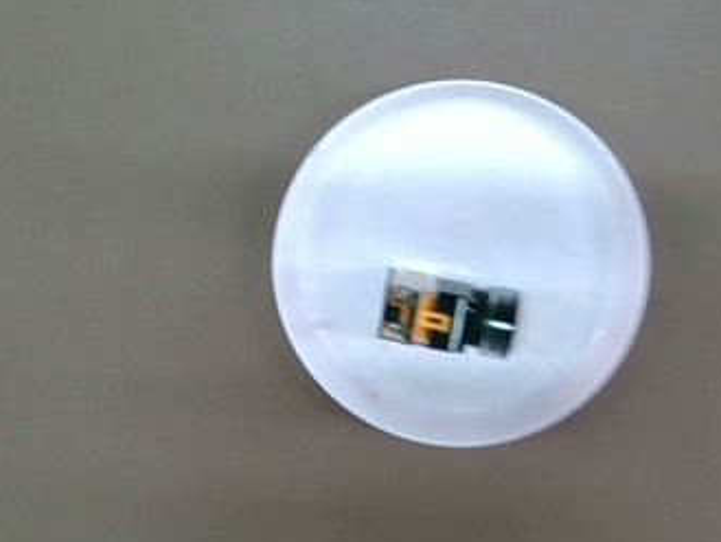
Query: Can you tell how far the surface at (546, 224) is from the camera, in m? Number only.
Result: 0.424
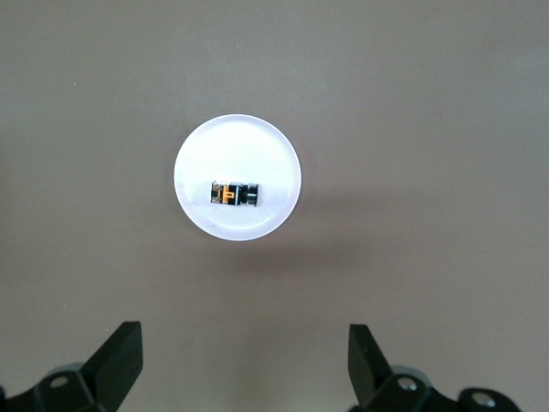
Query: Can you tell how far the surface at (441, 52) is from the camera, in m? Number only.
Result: 0.502
